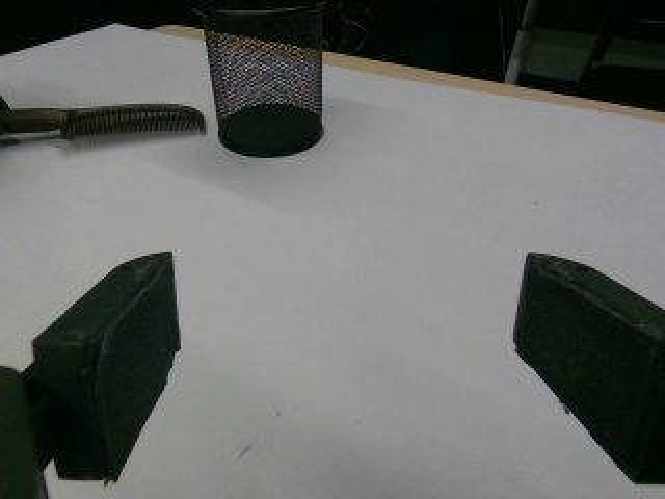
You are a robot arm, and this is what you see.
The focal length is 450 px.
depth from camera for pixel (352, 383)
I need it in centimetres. Around 18.9 cm.
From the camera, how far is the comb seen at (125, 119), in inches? The comb seen at (125, 119) sits about 13.4 in away.
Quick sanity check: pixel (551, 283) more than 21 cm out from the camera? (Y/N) N.
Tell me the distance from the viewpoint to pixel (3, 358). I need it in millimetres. Roughly 191 mm.
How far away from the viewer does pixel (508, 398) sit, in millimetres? The depth is 186 mm.
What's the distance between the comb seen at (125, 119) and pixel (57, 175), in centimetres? Straight line: 6.8 cm.
